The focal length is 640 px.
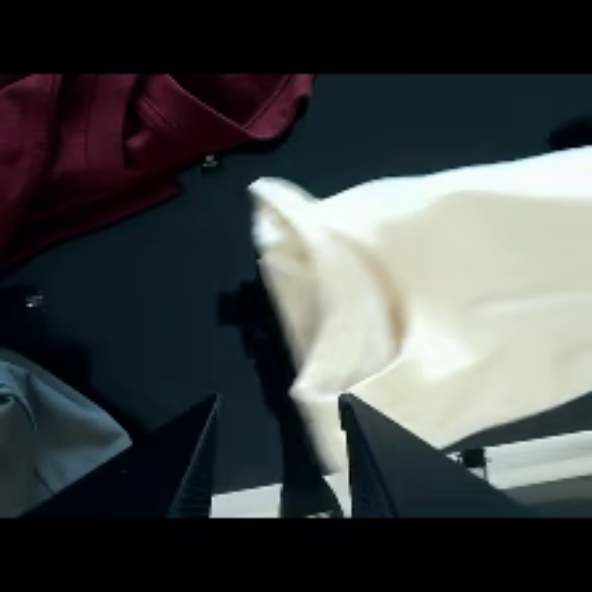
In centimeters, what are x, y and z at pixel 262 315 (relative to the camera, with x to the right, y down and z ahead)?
(-0.9, 0.7, 44.5)

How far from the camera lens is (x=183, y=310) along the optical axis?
44.6cm

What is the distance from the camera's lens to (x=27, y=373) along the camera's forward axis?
1.235 ft

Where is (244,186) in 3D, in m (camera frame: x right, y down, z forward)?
(-0.022, -0.083, 0.440)

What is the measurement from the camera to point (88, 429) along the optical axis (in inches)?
15.81

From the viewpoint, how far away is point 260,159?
438mm

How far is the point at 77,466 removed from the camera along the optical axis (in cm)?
40.2

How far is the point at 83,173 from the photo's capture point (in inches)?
16.29

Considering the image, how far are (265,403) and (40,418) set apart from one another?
0.489 feet

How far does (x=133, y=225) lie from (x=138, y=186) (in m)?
0.028

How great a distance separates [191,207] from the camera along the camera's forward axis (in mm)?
442

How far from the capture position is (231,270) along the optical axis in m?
0.443

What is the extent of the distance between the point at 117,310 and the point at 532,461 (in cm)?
31.2

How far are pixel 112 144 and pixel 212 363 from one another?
0.532 ft

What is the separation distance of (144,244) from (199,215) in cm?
4.4

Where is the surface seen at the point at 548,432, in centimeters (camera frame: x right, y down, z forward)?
(19.2, 8.9, 44.7)

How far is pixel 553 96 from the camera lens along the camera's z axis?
431 mm

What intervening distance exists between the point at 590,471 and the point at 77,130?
0.421 metres
